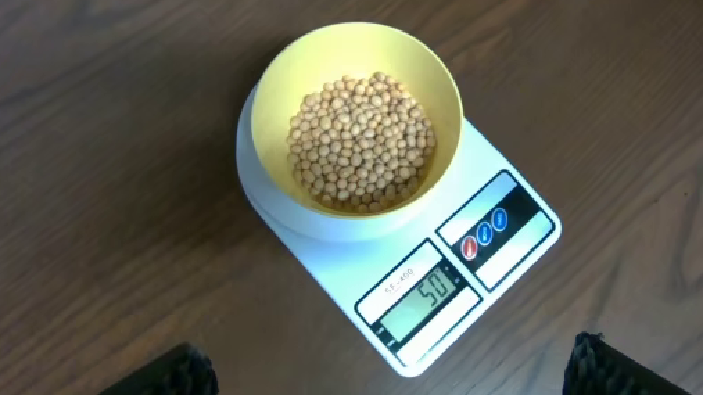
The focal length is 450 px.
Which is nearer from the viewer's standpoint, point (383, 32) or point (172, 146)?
point (383, 32)

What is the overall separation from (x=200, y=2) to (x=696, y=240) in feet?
1.400

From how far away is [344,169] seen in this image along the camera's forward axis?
28.2 centimetres

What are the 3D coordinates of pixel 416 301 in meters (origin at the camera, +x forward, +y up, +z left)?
(0.290, -0.068, -0.043)

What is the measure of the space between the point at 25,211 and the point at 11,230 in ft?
0.052

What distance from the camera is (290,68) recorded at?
277 millimetres

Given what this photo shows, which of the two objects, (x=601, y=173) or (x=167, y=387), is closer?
(x=167, y=387)

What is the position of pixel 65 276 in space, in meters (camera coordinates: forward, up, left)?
(0.327, -0.055, 0.197)

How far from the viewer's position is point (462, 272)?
294 mm

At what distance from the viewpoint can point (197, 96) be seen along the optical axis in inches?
14.09

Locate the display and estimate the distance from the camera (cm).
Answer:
(427, 294), 29.1 cm

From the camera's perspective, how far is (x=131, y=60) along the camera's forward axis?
0.369 metres

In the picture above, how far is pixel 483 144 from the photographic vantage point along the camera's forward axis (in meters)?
0.311

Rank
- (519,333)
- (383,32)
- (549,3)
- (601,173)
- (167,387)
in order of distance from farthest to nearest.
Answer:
1. (549,3)
2. (601,173)
3. (519,333)
4. (383,32)
5. (167,387)

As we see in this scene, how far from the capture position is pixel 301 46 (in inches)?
10.68

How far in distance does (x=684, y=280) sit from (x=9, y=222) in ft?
1.590

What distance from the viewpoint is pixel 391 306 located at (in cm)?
28.9

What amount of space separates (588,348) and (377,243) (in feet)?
0.699
